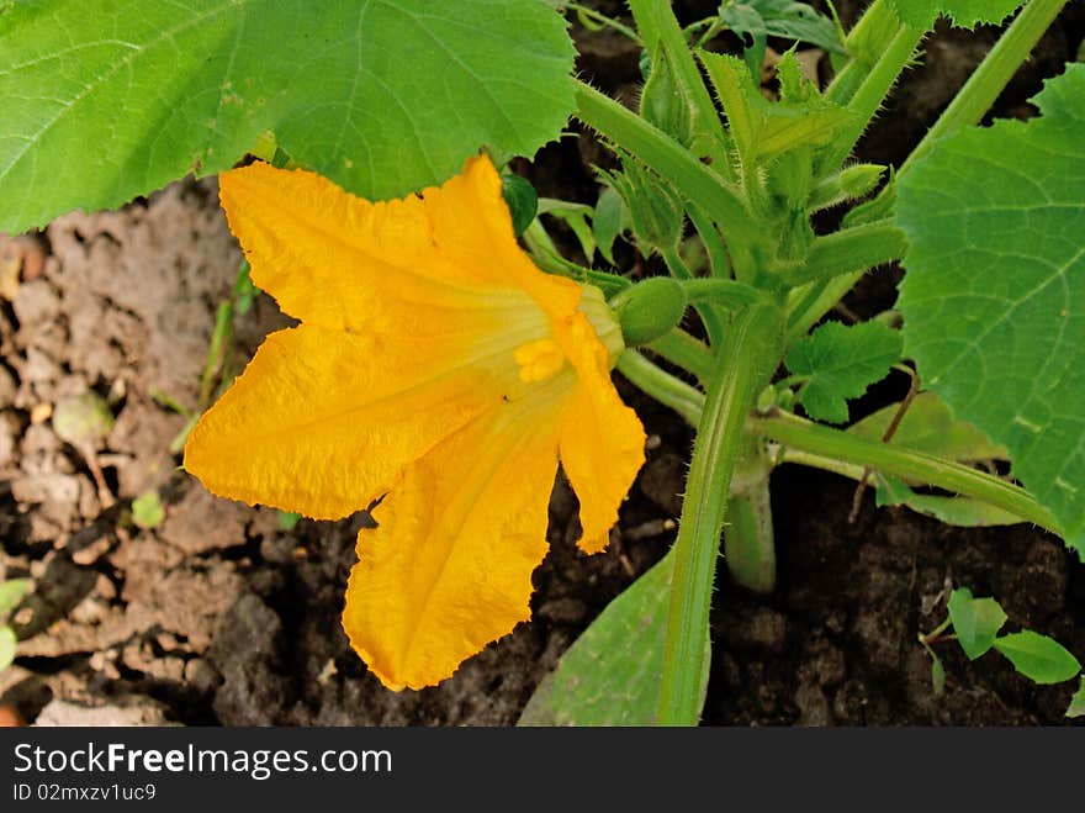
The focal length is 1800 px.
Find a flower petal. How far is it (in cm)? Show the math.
Position in the image: (385, 251)
Edges: (229, 226), (577, 288)
Size in pixels = sqrt((577 - 229)^2 + (288 - 226)^2) = 353 px
Actual size: about 9.0 cm
Depth = focal length * actual size / size in pixels = 1800 * 9.0 / 353 = 45.9 cm
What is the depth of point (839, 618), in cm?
64.6
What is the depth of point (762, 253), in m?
0.526
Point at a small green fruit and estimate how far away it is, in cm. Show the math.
Position in the image: (650, 309)
Edges: (622, 330), (681, 286)
Size in pixels = sqrt((681 - 622)^2 + (330 - 286)^2) = 74 px
Actual size: about 1.9 cm
Depth = focal length * actual size / size in pixels = 1800 * 1.9 / 74 = 46.2 cm
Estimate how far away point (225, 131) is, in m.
0.447
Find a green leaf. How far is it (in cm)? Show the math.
Position in the image: (613, 661)
Edges: (561, 723), (672, 553)
Size in pixels = sqrt((672 - 561)^2 + (723 - 553)^2) = 203 px
Actual size: about 7.0 cm
Depth = focal length * actual size / size in pixels = 1800 * 7.0 / 203 = 62.1 cm
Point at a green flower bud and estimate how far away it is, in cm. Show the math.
Position in the image: (665, 101)
Edges: (651, 61), (686, 144)
Size in pixels = sqrt((686 - 651)^2 + (144 - 61)^2) = 90 px
Actual size: about 2.5 cm
Depth = focal length * actual size / size in pixels = 1800 * 2.5 / 90 = 50.0 cm
